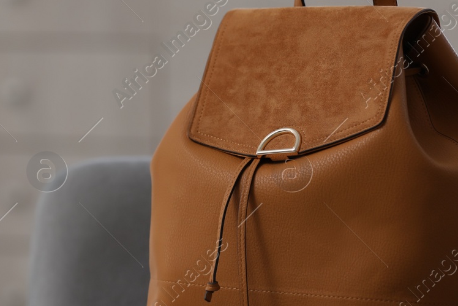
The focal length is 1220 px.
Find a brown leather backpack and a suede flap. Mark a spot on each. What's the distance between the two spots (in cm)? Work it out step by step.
Brown leather backpack: pixel (324, 188), depth ≈ 96.6 cm
Suede flap: pixel (299, 75), depth ≈ 103.3 cm
Gap in the image plane ≈ 8.9 cm
Depth gap = 103.3 - 96.6 = 6.7 cm
Total distance = √(gap in the image plane² + depth gap²) = √(8.9² + 6.7²) = 11.1 cm
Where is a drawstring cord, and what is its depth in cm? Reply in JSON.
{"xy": [241, 245], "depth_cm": 98.5}
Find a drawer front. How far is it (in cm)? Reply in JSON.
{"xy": [15, 94], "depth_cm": 176.8}
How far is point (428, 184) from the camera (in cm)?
95.1
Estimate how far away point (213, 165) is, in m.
1.018
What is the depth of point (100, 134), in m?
1.758
